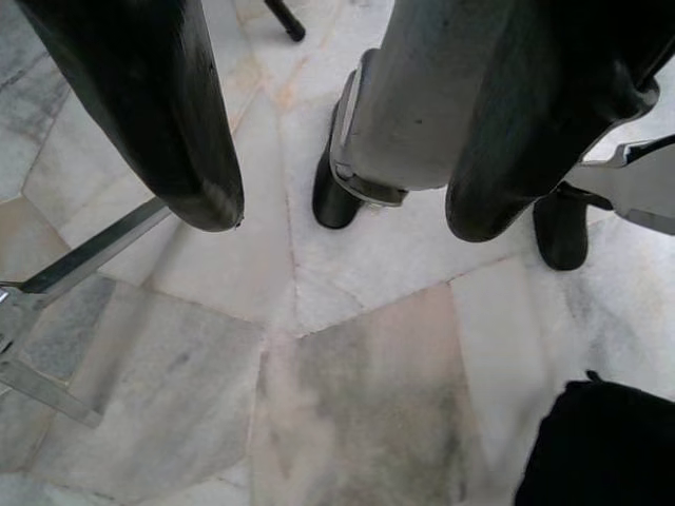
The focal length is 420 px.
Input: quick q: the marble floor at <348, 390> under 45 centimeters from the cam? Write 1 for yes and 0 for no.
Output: 0
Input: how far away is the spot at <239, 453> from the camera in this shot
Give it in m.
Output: Depth: 0.610 meters.
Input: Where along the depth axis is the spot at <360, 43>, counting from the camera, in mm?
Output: Close to 632 millimeters.
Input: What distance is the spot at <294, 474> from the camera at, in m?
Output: Somewhere near 0.610 meters.
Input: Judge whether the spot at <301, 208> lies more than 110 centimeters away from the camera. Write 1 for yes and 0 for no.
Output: 0
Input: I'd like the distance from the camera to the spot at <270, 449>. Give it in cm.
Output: Approximately 61.1 centimeters.
